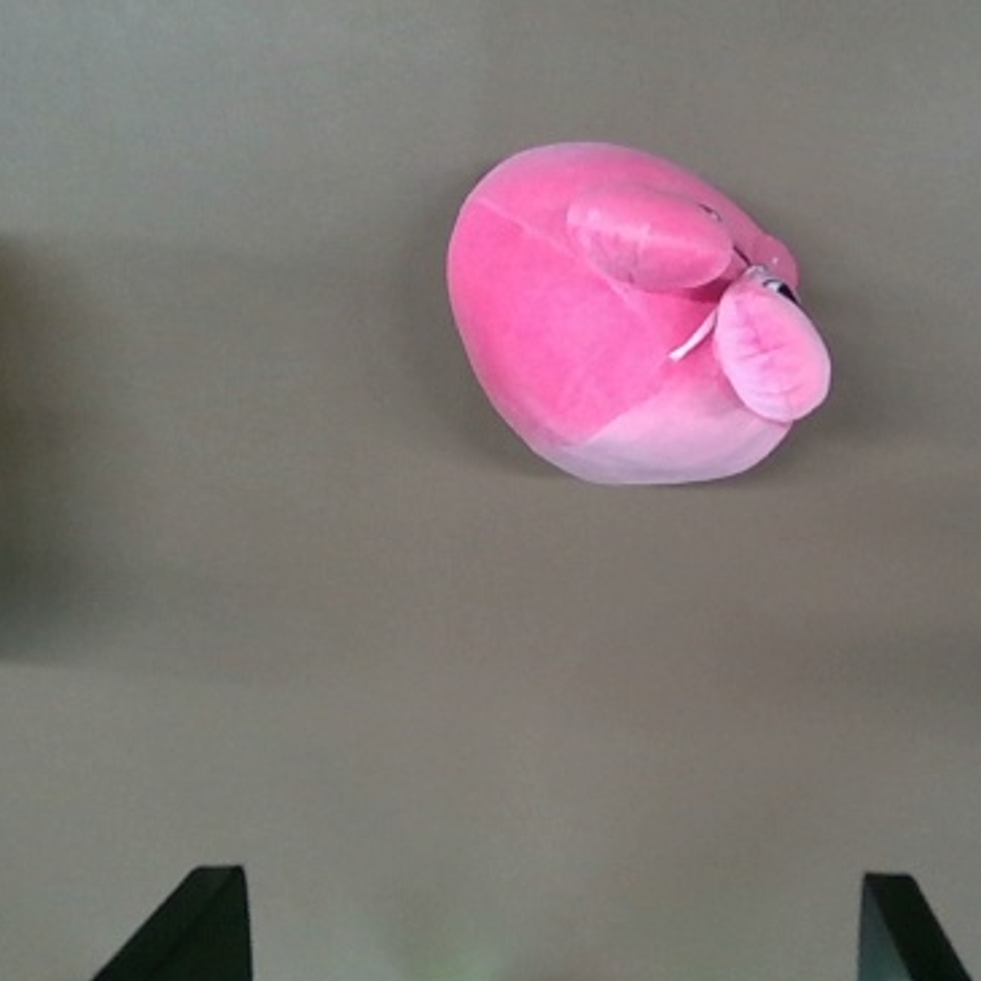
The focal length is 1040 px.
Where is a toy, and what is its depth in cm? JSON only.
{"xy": [624, 315], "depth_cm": 42.1}
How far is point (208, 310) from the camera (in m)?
0.58
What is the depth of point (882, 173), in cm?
55.2
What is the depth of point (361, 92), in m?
0.54
